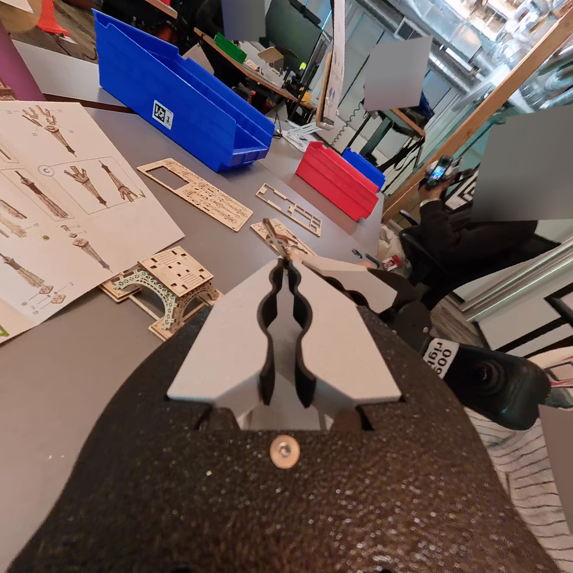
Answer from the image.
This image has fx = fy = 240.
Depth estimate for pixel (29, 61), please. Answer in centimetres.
37.7

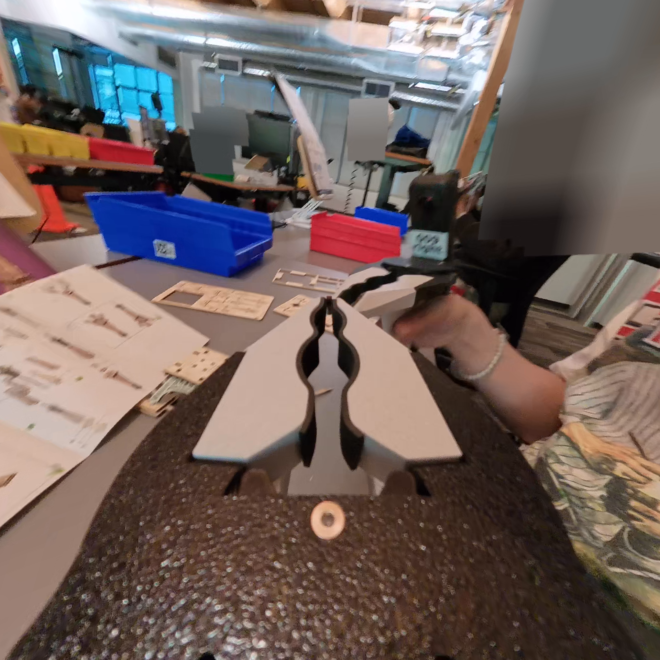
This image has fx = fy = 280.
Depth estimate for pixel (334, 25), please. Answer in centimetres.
431.2

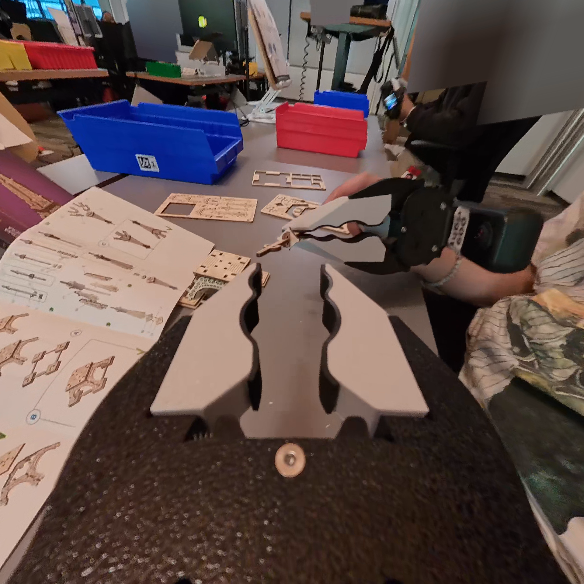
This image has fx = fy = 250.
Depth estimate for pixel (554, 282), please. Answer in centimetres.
26.9

